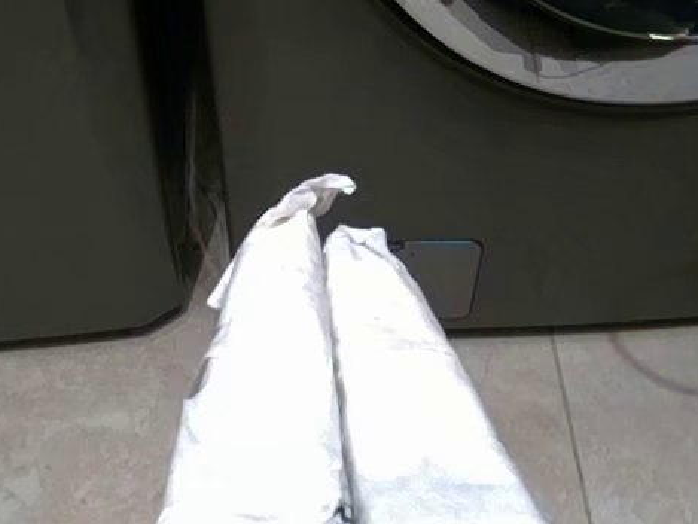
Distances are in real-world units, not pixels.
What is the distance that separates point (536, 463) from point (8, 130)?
0.55 metres

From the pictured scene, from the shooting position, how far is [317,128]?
78.6 cm

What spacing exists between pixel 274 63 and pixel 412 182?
6.57 inches

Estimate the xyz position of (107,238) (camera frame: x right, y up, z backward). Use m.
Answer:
(-0.222, 0.021, -0.866)

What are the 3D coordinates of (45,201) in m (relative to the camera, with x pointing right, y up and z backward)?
(-0.263, 0.052, -0.812)

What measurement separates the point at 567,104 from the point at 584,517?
36.4 centimetres

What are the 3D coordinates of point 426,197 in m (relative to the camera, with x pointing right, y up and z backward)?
(0.063, 0.055, -0.847)

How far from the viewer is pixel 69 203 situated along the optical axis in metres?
0.82

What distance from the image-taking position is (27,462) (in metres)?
0.89

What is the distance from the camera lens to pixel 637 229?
0.90 meters

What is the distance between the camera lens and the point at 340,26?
713mm

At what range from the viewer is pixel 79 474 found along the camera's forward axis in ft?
2.91

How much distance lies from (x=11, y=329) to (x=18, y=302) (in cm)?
4.1

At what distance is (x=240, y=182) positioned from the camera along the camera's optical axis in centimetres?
83.2

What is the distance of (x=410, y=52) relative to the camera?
735mm

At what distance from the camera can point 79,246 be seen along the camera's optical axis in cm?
86.3

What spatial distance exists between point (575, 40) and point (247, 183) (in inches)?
11.27
